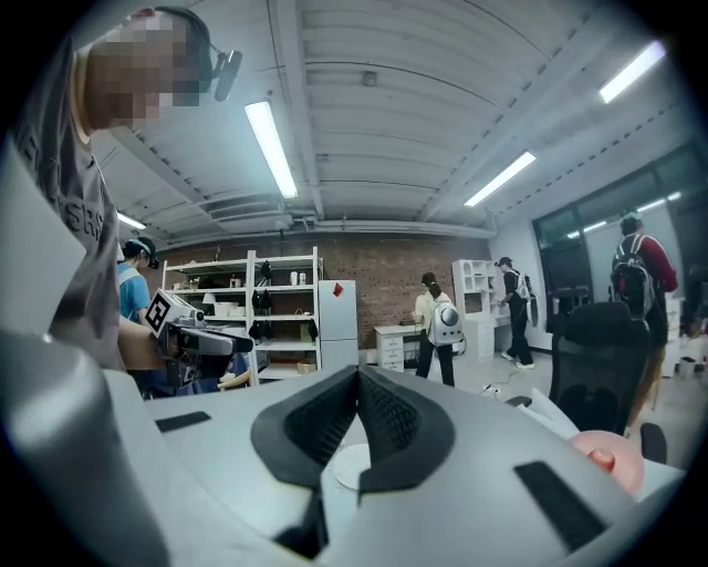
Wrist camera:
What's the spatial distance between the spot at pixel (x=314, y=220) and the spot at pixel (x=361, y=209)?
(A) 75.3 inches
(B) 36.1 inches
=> B
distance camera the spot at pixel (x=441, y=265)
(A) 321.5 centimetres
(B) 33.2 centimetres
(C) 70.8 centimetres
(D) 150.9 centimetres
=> A
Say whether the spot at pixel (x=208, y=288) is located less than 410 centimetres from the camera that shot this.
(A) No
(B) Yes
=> B
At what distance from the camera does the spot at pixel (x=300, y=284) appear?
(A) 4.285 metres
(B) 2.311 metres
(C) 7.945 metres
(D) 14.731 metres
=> B
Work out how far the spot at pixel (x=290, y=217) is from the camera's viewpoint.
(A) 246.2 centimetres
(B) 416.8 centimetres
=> A
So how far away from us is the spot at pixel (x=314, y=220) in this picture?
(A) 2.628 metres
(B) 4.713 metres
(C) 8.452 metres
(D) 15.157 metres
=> A
